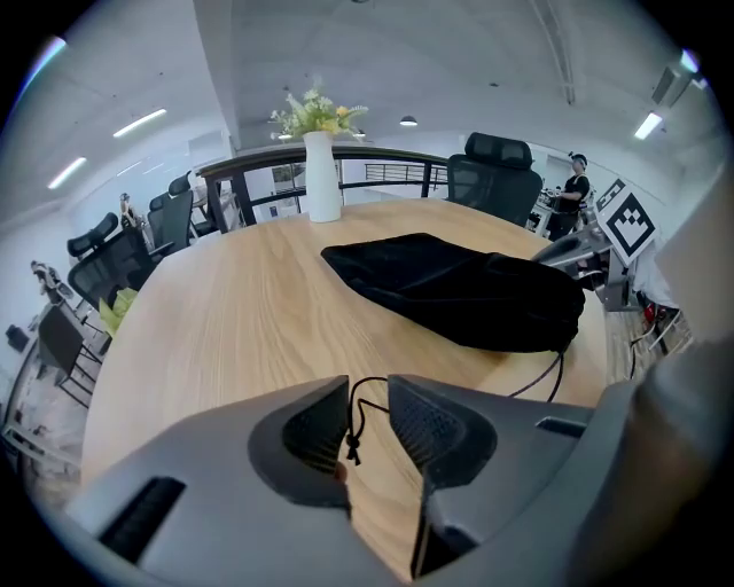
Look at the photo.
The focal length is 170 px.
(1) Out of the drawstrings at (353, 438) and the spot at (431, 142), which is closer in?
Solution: The drawstrings at (353, 438)
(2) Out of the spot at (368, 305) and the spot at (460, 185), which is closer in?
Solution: The spot at (368, 305)
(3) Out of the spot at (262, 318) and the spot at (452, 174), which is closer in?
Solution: The spot at (262, 318)
